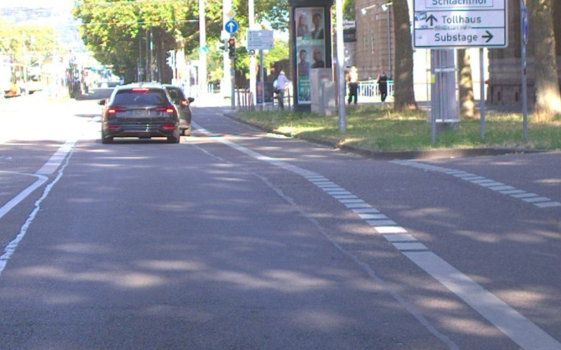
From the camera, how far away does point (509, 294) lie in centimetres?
1500

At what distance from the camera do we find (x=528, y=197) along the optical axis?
23476 mm

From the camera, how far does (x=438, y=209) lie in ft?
71.9

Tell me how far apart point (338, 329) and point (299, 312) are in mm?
909

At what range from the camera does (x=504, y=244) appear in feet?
60.2

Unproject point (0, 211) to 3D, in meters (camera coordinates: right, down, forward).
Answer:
(-2.91, 0.38, 22.35)

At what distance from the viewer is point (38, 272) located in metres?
16.2

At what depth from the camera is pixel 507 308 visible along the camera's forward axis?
1410 centimetres

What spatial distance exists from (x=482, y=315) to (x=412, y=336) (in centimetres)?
112

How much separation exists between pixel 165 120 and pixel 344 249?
109ft

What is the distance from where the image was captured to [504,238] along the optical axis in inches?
744

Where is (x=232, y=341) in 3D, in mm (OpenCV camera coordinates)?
(-278, 955, 12446)

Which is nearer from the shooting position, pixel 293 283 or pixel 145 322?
pixel 145 322

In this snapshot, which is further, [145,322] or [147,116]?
[147,116]

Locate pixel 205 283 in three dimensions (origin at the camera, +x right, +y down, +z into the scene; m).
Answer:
(-0.54, 0.77, 15.52)

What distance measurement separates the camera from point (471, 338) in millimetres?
12691

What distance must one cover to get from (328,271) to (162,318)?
3.03 meters

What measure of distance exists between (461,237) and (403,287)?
12.6 feet

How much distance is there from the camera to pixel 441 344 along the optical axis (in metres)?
12.4

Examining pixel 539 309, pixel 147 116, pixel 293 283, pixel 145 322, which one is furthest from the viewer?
pixel 147 116

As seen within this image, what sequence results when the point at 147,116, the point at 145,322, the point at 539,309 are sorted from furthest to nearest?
the point at 147,116, the point at 539,309, the point at 145,322

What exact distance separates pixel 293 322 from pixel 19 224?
784cm
